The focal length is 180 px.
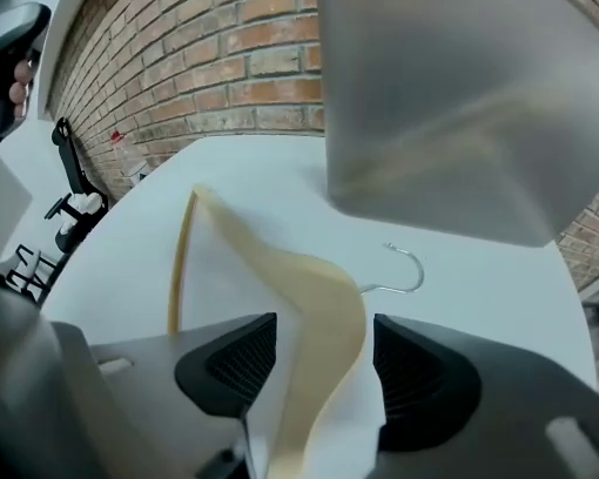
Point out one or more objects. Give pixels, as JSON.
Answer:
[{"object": "container", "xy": [479, 109]}, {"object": "hanger", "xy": [303, 308]}]

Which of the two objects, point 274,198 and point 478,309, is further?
point 274,198

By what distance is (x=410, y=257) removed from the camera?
0.509 feet

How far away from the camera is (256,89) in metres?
0.310

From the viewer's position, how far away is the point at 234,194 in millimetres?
256

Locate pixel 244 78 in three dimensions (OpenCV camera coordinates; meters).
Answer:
(-0.129, -0.342, 0.294)

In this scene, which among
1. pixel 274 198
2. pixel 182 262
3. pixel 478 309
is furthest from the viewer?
pixel 274 198

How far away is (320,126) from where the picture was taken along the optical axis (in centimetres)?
33.4

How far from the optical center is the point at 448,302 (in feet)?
0.403

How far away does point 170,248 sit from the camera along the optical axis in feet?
0.677

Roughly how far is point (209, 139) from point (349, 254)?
1.610 feet

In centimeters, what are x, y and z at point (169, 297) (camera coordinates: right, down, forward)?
(-13.7, 6.2, 16.6)

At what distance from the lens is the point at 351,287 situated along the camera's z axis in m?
0.150

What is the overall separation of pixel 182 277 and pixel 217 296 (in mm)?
54

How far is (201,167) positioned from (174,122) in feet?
1.006

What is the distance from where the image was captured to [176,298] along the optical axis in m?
0.165

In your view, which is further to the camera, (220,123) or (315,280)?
(220,123)

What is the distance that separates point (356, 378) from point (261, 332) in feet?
0.282
